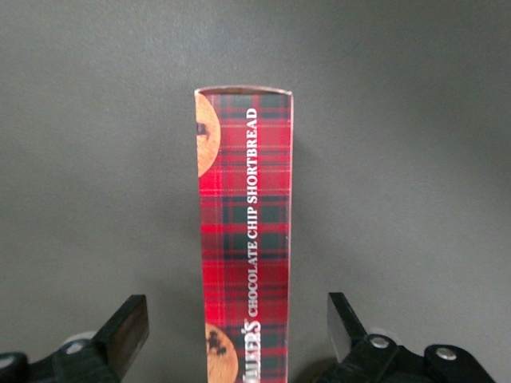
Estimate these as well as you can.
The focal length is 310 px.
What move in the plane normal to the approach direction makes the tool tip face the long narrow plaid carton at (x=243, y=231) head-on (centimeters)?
right 0.6, up 4.1
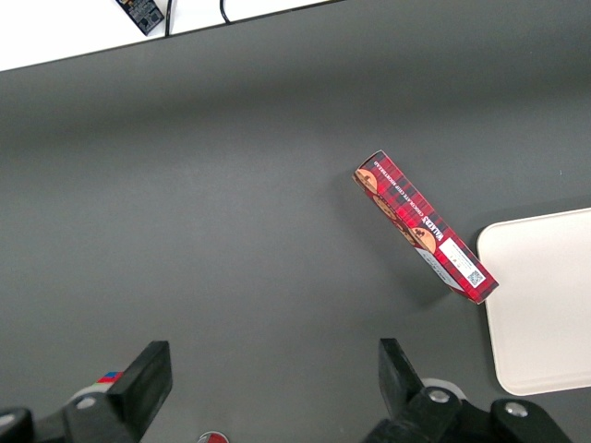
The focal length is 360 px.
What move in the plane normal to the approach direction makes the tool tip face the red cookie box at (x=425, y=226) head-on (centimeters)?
right 17.5, up 0.4
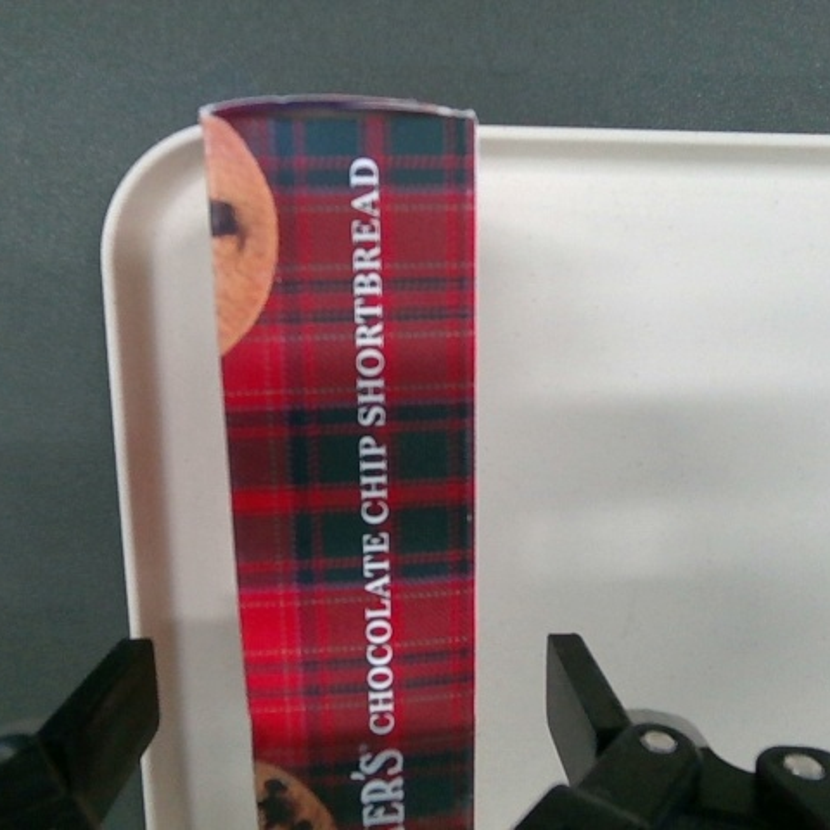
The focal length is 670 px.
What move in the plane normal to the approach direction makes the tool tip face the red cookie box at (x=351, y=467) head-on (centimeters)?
right 0.4, up 5.2
